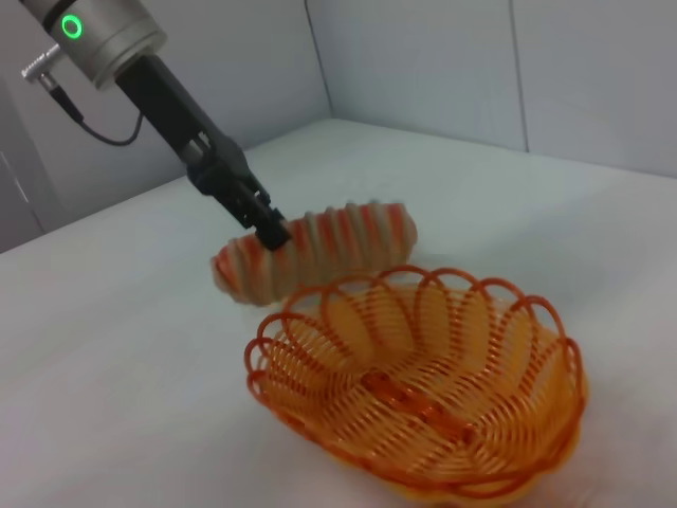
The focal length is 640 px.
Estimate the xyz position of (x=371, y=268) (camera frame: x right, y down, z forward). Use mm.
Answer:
(19, 10, 470)

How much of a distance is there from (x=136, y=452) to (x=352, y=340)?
5.86 inches

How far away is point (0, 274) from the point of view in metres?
0.751

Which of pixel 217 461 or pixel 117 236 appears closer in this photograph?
pixel 217 461

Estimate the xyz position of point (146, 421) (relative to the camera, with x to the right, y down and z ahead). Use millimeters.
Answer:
(-130, 109, 422)

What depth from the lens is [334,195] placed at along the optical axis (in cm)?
69.9

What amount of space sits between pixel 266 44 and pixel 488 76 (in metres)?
0.390

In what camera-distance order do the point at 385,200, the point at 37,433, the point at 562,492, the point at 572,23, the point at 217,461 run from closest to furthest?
1. the point at 562,492
2. the point at 217,461
3. the point at 37,433
4. the point at 572,23
5. the point at 385,200

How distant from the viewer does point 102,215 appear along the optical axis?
857mm

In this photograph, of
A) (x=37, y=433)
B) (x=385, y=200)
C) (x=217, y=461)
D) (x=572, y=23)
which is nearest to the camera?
(x=217, y=461)

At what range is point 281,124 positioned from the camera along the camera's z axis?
974mm

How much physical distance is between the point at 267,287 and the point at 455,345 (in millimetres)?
143

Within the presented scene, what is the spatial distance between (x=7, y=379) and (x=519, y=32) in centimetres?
53.4

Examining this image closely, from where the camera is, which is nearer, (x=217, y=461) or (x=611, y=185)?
(x=217, y=461)

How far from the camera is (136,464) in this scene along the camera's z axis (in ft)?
1.271

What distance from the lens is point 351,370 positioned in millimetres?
401

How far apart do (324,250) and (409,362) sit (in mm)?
107

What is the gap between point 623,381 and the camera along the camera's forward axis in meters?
0.343

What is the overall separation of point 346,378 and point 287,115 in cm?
65.1

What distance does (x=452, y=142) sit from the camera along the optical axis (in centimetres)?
75.1

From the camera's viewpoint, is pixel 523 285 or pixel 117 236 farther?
pixel 117 236

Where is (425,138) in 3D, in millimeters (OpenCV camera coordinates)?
(99, -144, 789)

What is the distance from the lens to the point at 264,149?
93.7 centimetres
